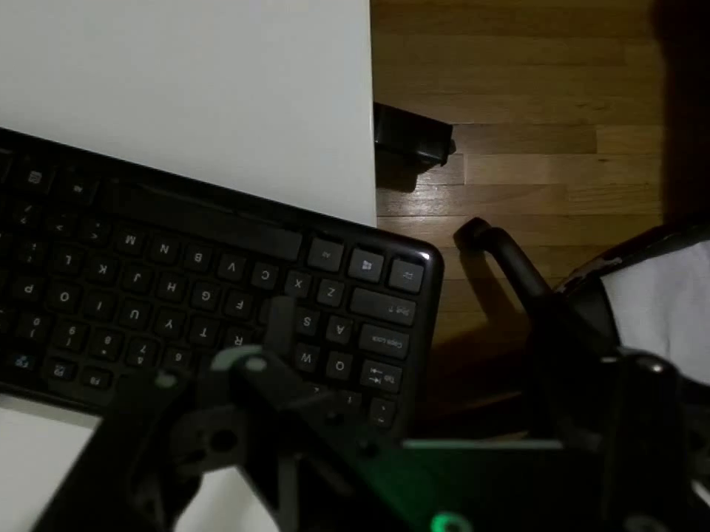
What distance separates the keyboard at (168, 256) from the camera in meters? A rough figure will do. roughly 0.29 m
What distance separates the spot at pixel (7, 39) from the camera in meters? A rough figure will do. roughly 0.30 m
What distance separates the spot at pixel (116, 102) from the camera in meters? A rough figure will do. roughly 0.31 m
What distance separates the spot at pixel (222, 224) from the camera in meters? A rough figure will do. roughly 0.30 m
